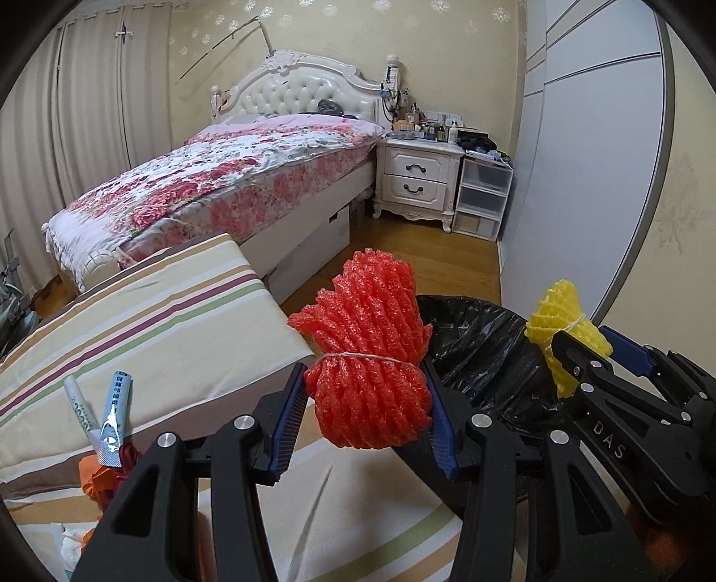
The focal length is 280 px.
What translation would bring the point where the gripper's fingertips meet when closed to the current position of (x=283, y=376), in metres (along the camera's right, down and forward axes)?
(-0.056, 0.019, 0.054)

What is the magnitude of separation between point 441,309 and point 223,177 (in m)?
0.696

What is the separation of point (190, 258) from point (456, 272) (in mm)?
1310

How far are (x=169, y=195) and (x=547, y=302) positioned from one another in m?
0.768

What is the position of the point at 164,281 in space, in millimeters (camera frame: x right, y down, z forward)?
(-236, -23, 267)

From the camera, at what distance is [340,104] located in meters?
1.687

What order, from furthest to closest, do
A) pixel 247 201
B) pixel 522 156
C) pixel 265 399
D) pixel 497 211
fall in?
pixel 497 211 → pixel 522 156 → pixel 247 201 → pixel 265 399

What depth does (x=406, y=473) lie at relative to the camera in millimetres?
135

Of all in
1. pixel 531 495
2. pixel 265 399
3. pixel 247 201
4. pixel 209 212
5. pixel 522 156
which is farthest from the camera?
pixel 522 156

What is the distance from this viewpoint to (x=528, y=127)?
106.1 cm

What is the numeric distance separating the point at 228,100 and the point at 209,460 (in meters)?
3.030

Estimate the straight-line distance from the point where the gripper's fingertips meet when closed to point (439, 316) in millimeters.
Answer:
251

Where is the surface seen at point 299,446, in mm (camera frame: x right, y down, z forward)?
(-38, 88, 147)

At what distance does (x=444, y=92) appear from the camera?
1.473 m

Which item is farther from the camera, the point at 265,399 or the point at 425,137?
the point at 425,137

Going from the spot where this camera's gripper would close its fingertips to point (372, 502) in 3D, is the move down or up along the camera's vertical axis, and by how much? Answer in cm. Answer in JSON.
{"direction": "down", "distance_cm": 7.7}

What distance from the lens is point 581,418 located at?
78mm

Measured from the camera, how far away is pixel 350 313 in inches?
4.06

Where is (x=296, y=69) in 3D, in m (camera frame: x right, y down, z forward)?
(-0.535, -1.877, 1.590)

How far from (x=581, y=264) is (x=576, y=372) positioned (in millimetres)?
514

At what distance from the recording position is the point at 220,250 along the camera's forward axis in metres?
0.312

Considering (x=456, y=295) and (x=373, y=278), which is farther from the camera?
(x=456, y=295)

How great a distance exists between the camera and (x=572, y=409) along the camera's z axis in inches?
3.26

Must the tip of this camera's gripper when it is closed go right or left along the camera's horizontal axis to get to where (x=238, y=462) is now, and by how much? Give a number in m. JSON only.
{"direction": "left", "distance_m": 0.032}

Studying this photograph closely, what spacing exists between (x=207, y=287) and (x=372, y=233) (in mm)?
1488

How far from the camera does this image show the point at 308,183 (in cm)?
100.9
